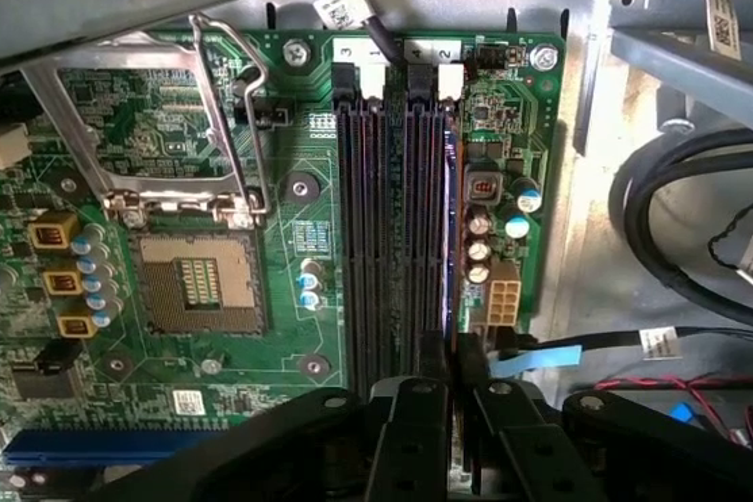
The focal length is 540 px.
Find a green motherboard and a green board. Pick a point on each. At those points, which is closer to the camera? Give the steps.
Green motherboard: pixel (218, 325), depth ≈ 19.3 cm
Green board: pixel (143, 112), depth ≈ 16.2 cm
Compare the depths: 16.2 < 19.3
Closer to the camera: green board
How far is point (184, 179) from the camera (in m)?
0.162
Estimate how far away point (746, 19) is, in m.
0.156
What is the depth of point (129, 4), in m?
0.087
